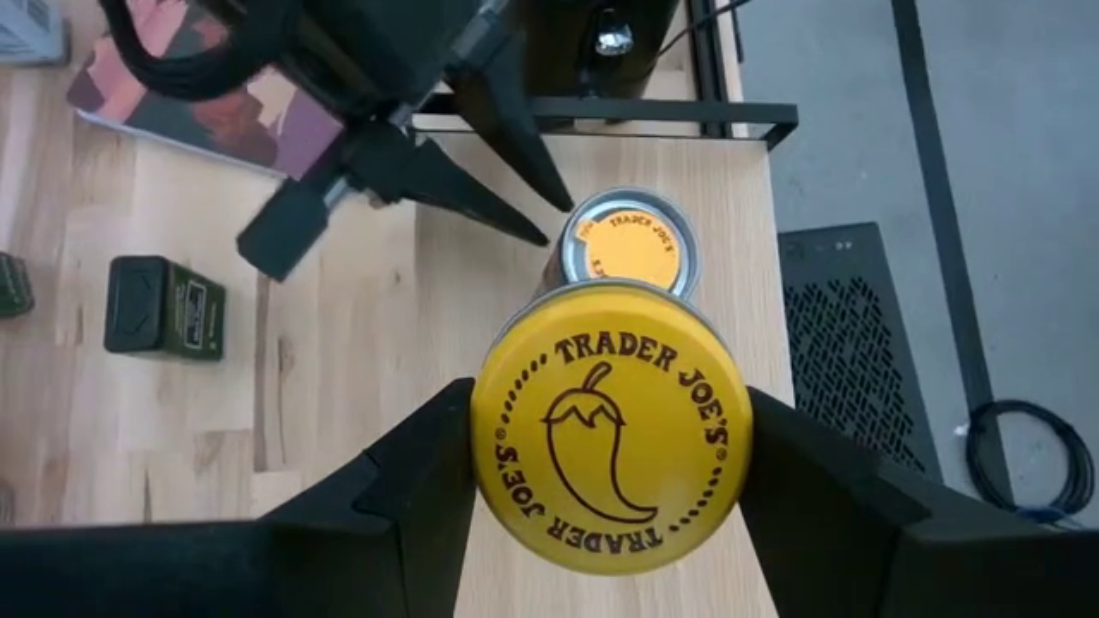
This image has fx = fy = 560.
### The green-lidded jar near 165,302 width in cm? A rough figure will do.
around 8cm

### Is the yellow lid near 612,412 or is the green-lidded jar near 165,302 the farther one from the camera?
the green-lidded jar

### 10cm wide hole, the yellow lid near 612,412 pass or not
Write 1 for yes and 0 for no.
1

